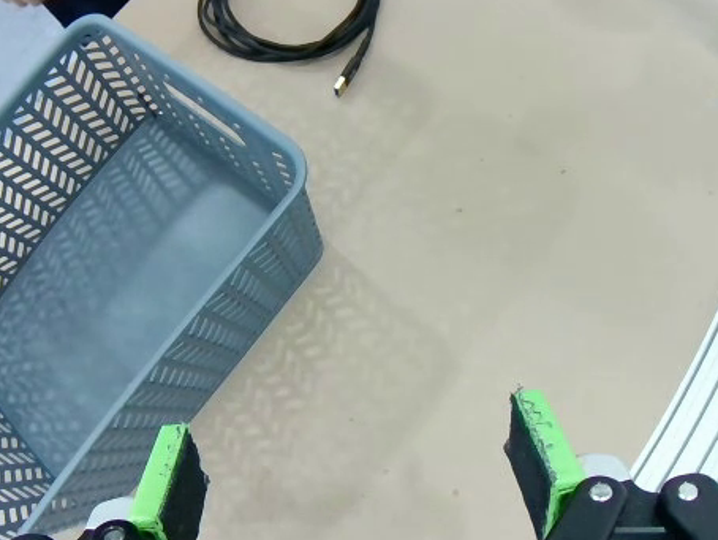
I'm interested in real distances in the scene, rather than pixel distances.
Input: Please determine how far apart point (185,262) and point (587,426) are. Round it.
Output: Approximately 12 in.
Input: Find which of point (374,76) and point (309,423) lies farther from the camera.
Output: Point (374,76).
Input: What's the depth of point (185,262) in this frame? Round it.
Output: Approximately 17 in.
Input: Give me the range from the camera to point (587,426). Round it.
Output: Approximately 14 in.
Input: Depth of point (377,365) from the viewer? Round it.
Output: Approximately 15 in.
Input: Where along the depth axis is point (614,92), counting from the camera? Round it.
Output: Approximately 17 in.
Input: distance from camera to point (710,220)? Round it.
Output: Approximately 15 in.
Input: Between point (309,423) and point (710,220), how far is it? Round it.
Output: Approximately 13 in.
